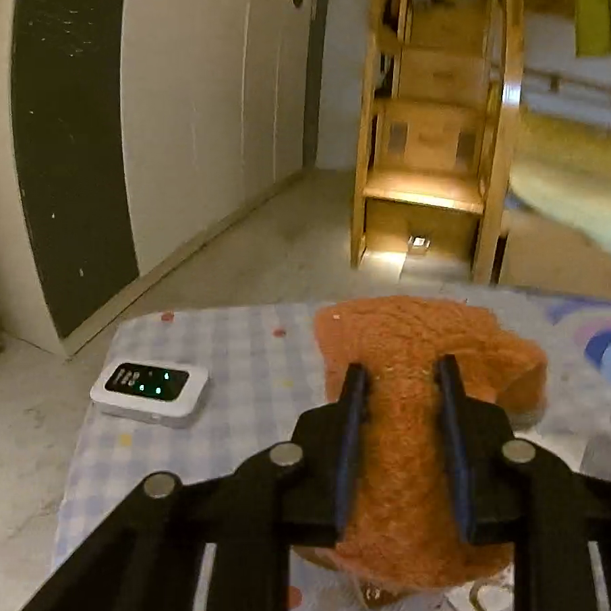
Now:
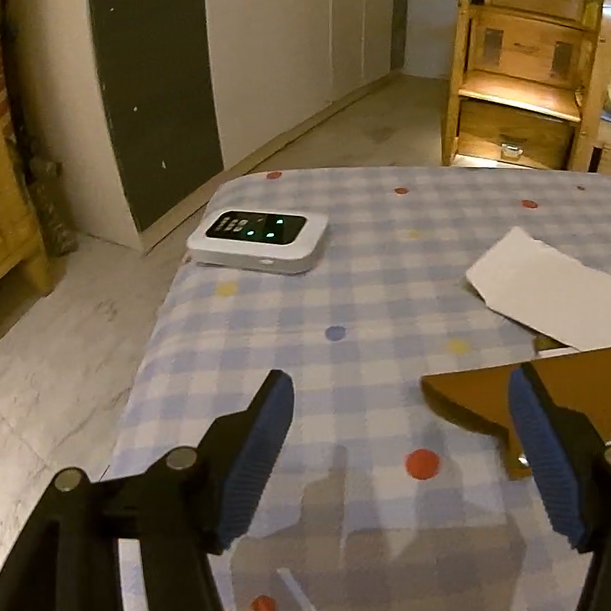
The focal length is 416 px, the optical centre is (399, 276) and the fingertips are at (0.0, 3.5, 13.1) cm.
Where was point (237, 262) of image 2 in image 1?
[132, 415]
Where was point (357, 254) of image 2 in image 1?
[235, 404]
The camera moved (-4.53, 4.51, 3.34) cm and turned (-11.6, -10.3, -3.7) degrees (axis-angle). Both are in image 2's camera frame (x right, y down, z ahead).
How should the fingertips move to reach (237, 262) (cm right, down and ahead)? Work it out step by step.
Same point in image 1: (132, 415)
Lens distortion: too large to triangulate
Depth by eye: about 26.3 cm
Right of the camera: about -10.8 cm
Down from the camera: about -0.9 cm
Offset = (right, down, depth) - fingertips = (-10.8, -0.9, 26.3) - (0.0, 3.5, 13.1) = (-10.8, -4.4, 13.2) cm
If I closed now, would that point be between the fingertips? no
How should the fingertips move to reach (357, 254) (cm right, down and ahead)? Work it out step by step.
Same point in image 1: (235, 404)
Lens distortion: too large to triangulate
Depth by eye: about 28.7 cm
Right of the camera = (x - centre x) * depth / focal length = (357 - 399) * 28.7 / 416 = -2.9 cm
Down from the camera = (y - centre y) * depth / focal length = (254 - 276) * 28.7 / 416 = -1.5 cm
Offset = (right, down, depth) - fingertips = (-2.9, -1.5, 28.7) - (0.0, 3.5, 13.1) = (-2.9, -5.0, 15.6) cm
If I closed now, would that point be between the fingertips? no
